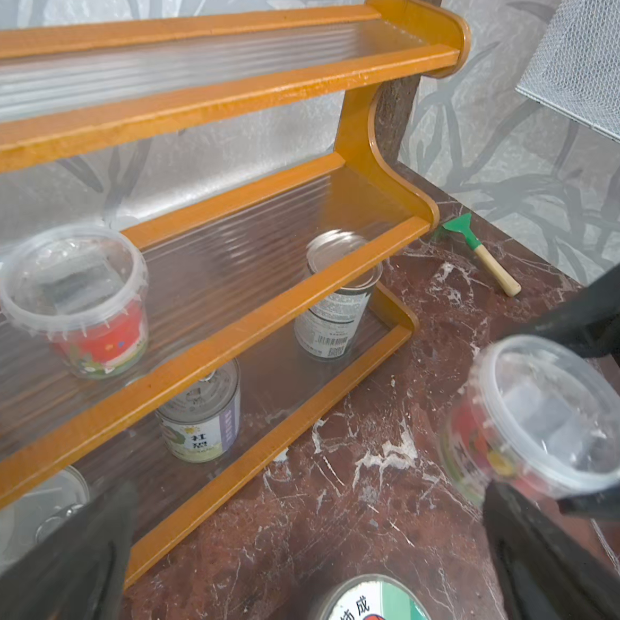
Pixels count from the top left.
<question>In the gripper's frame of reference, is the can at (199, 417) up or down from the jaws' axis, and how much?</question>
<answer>Shift 112 millimeters down.</answer>
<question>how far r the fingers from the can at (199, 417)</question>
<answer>It's 200 millimeters.</answer>
